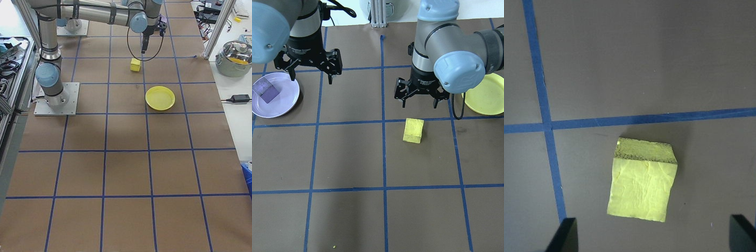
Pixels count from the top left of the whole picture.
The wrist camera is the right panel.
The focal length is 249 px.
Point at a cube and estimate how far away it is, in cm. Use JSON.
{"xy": [642, 180], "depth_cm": 23.1}
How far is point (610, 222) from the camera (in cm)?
31.3
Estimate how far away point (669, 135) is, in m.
0.280
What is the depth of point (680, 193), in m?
0.300
